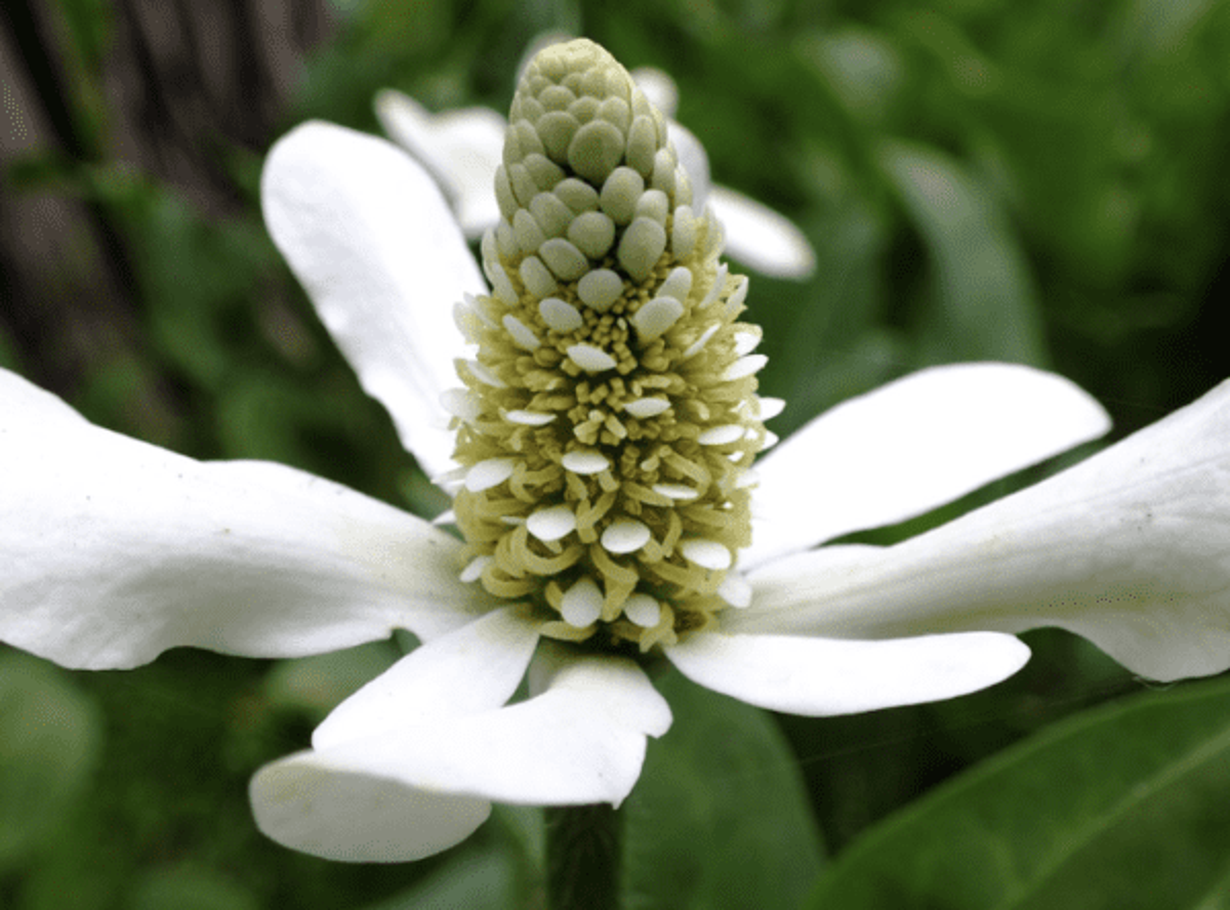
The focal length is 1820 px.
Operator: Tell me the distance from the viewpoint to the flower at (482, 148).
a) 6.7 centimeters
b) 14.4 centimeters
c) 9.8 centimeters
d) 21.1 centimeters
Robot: b) 14.4 centimeters
